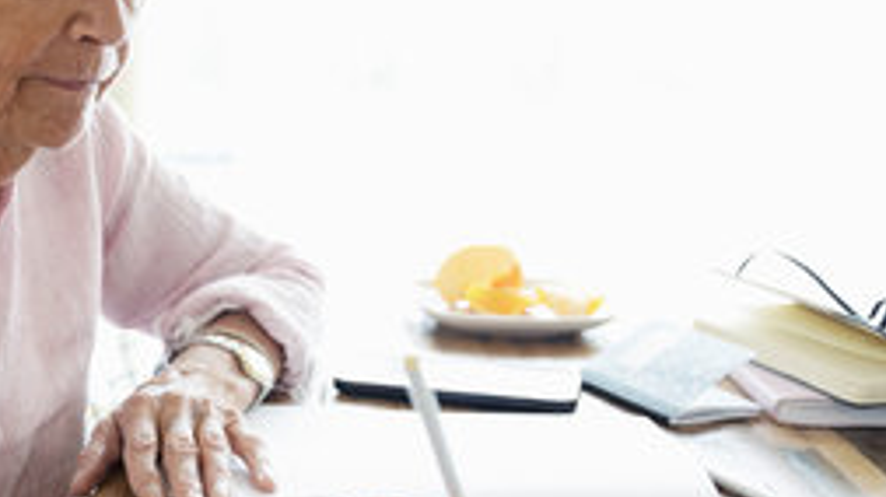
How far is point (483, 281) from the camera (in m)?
1.46
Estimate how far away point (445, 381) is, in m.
1.19
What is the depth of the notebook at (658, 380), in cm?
120.8
